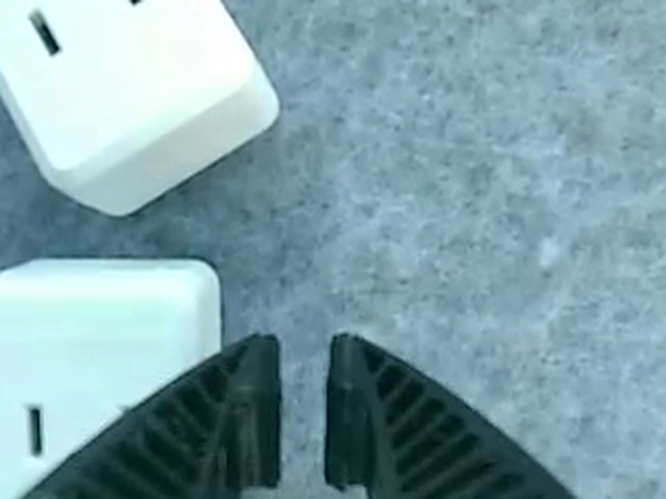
Judging by depth only, is the spot at (121, 134) nearer to the viewer than the spot at (517, 184)? yep
More than 60 millimetres between the camera and the spot at (229, 125)? yep
Estimate the camera's range to the spot at (238, 294). Tell me briefly. Close to 144 millimetres.
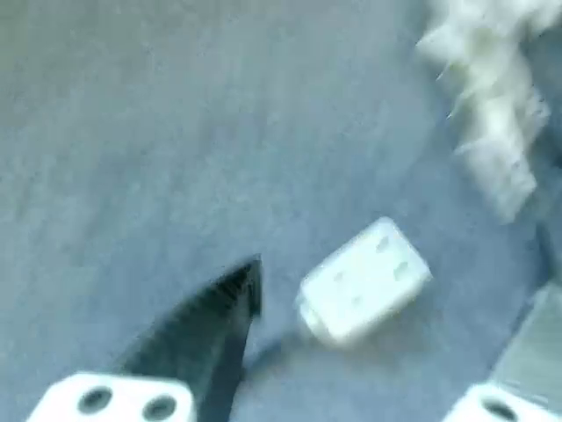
Judging by depth only, is the spot at (37, 44) nearer to the viewer than the spot at (212, 207)? nope
More than 90 millimetres between the camera and the spot at (547, 69)? yep
Estimate the camera's range to the spot at (132, 289). Tell me briefly. Close to 225 millimetres.
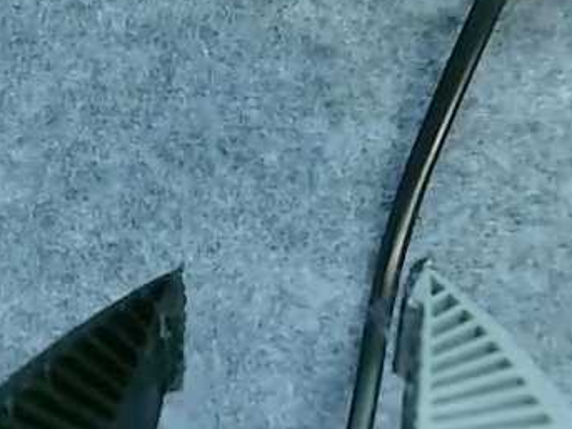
Judging by depth only, is the spot at (195, 269) nearer to the viewer than the spot at (94, 409)? nope
More than 300 millimetres between the camera and the spot at (354, 302)? nope
Estimate the camera's range to the spot at (339, 306). Tell me briefly. Close to 176 millimetres.
